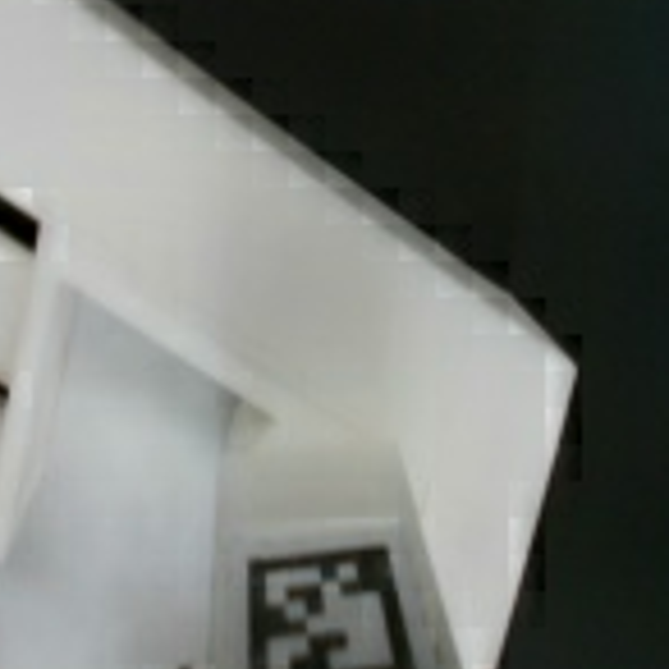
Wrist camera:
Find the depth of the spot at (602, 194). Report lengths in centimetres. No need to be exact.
That's 16 centimetres.
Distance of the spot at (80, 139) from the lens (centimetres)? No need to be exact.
I'd say 12 centimetres.
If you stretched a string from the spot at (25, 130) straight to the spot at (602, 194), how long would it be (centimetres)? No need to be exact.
Looks like 11 centimetres.
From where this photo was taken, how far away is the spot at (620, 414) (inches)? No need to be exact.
Approximately 6 inches.
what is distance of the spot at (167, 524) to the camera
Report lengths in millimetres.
Depth: 154 millimetres.
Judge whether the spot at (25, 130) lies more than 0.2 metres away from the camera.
No.
